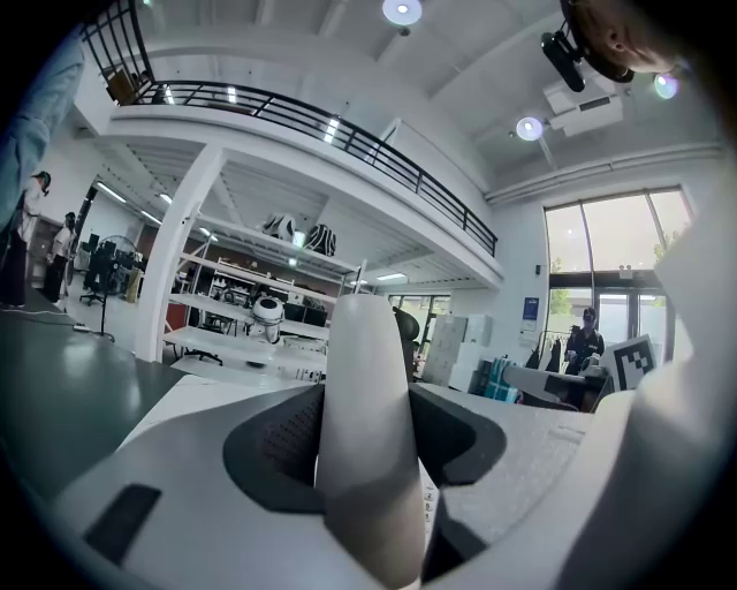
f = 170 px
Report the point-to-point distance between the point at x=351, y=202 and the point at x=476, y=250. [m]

About 2.28 m apart.

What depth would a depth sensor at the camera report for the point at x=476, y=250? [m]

The depth is 2.74 m.

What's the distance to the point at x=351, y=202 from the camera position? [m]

Its depth is about 1.91 m.

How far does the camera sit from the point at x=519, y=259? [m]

About 3.02 m from the camera.

